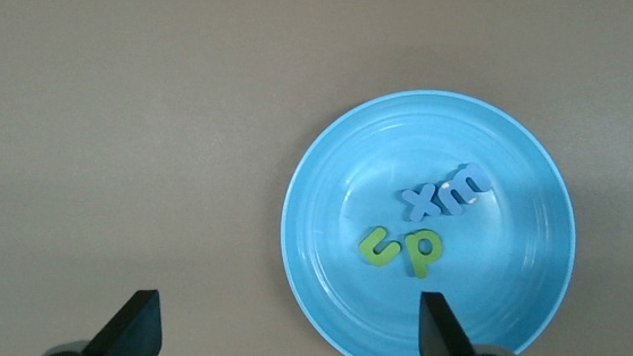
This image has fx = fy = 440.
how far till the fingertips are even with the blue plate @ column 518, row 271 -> Roughly 143 millimetres.
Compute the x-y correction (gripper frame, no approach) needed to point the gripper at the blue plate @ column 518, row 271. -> 153 millimetres right, 36 millimetres down.
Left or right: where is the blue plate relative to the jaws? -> Right.
